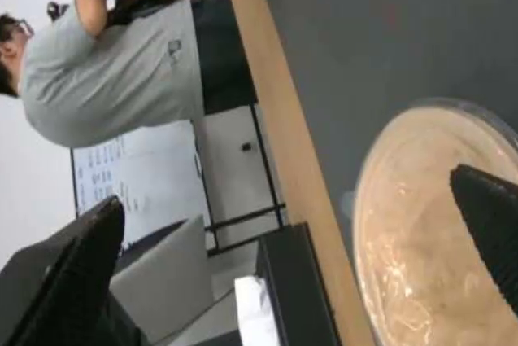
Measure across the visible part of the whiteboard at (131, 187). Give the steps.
Physical size: about 95.8 cm
Edge pixels: (76, 202), (202, 169)
Size in the image = sqrt((202 - 76)^2 + (202 - 169)^2) = 130 px
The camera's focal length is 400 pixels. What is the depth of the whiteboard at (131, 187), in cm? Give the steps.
Distance from the camera = focal length * physical size / size in the image = 400 * 95.8 / 130 = 294.8 cm
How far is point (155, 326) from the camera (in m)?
1.885
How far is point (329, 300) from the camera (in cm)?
69.2
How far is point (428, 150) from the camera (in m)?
0.265
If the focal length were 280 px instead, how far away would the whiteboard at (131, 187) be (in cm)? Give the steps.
Distance from the camera = focal length * physical size / size in the image = 280 * 95.8 / 130 = 206.3 cm
